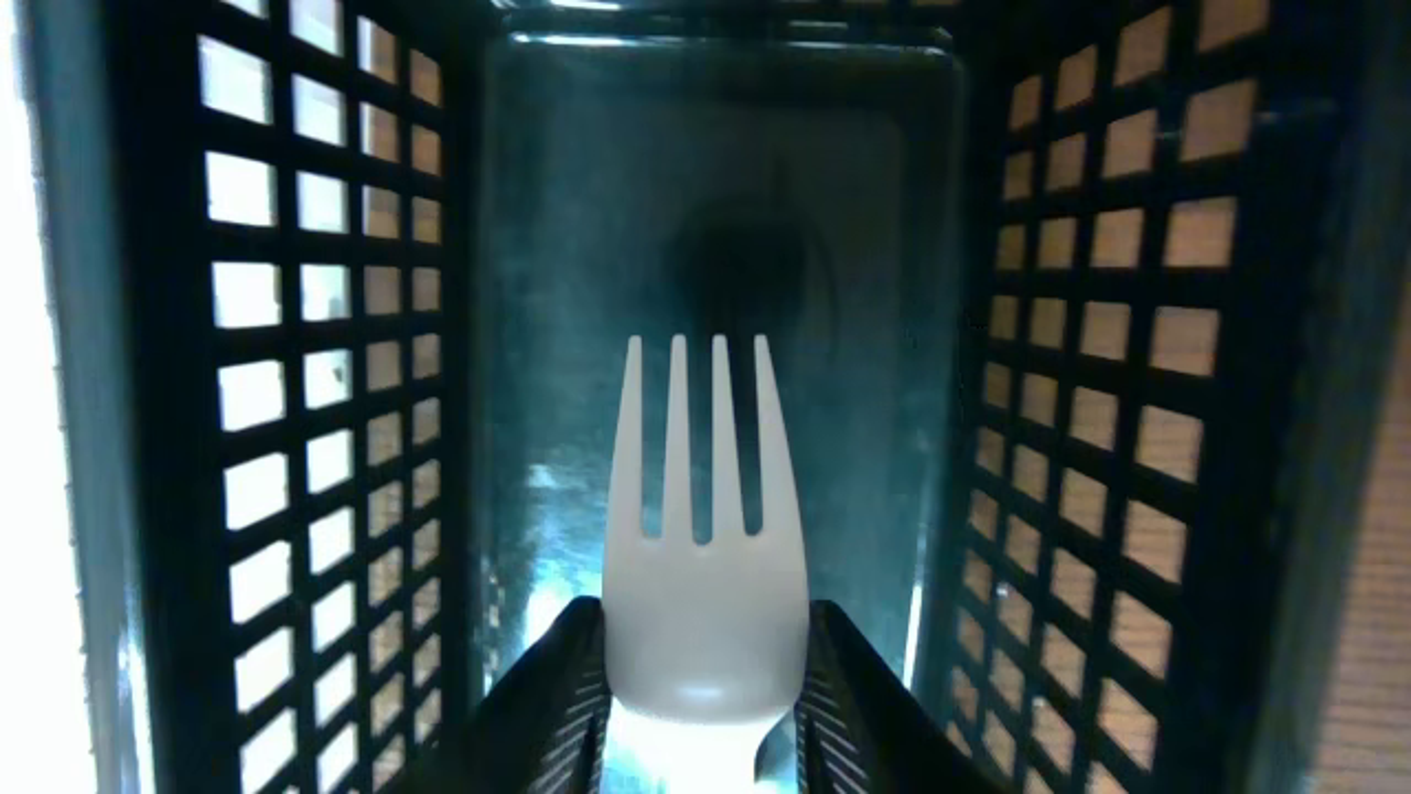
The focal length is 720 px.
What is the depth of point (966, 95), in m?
0.142
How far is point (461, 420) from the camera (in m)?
0.151
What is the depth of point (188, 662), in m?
0.082
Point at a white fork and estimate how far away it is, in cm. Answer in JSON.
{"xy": [702, 603], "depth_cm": 9.3}
